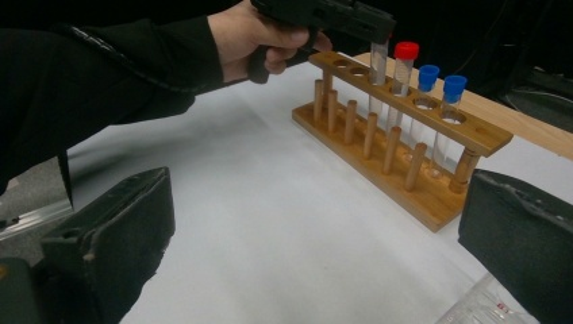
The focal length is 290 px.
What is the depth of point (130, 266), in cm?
6.6
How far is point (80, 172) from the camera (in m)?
0.362
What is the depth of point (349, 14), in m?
0.249
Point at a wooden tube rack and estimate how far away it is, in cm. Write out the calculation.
Location: (430, 196)
Opposite edges: (372, 181), (414, 89)
Size in pixels = √((414 − 372)² + (181 − 89)²) = 101 px
Physical size ≈ 10.4 cm
Distance from the camera = focal length × physical size / size in pixels = 290 × 10.4 / 101 = 29.9 cm
